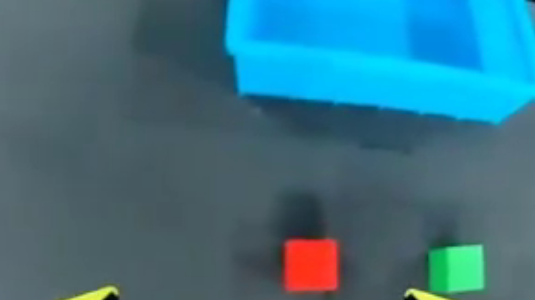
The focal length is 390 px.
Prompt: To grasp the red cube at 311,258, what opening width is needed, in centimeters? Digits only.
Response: 3

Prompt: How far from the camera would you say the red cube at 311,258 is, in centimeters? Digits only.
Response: 22

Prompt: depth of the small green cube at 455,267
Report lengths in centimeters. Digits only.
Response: 22

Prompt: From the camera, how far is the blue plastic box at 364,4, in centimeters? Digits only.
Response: 32

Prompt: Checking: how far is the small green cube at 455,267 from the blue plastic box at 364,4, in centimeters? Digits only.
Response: 23

